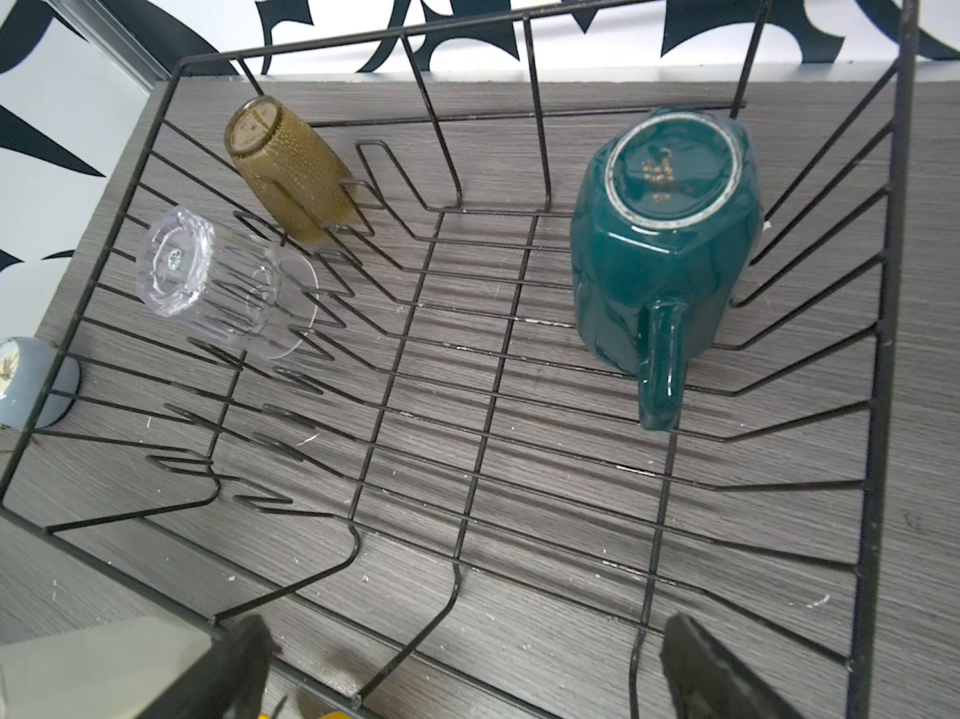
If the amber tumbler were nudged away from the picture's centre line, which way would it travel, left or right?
left
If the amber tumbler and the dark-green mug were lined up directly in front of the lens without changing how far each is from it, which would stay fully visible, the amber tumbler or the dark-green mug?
the dark-green mug
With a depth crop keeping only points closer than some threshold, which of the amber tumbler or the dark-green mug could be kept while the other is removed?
the dark-green mug
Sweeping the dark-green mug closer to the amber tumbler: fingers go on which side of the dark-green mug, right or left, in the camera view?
right
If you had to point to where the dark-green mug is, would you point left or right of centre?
right
